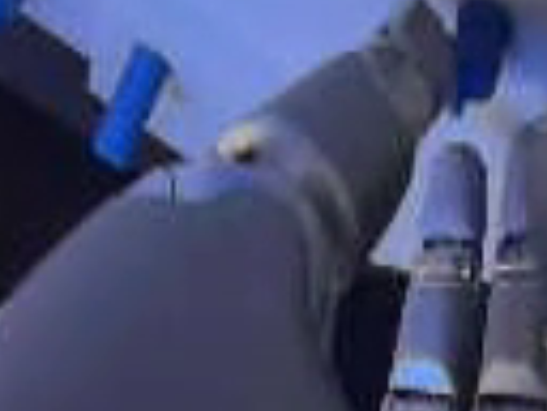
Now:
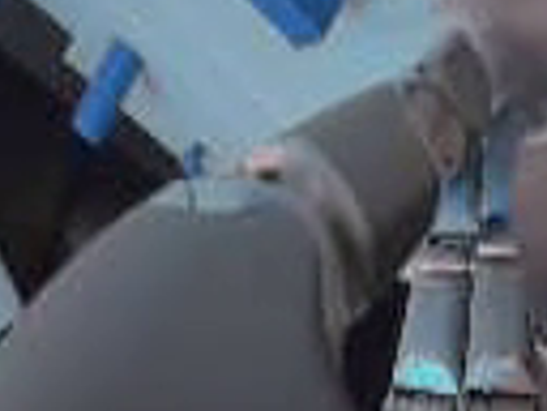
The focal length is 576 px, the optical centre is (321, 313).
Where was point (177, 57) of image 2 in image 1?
[206, 50]
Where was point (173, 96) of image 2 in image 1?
[206, 104]
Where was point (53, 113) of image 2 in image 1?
[85, 155]
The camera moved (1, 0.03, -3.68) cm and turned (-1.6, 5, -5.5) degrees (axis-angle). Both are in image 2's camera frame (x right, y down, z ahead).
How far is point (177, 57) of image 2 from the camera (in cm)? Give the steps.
In image 1: (206, 50)
Lens distortion: too large to triangulate
Depth by eye ≈ 22.5 cm
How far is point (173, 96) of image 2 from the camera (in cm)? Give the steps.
In image 1: (206, 104)
Lens distortion: too large to triangulate
Depth by eye ≈ 26.6 cm
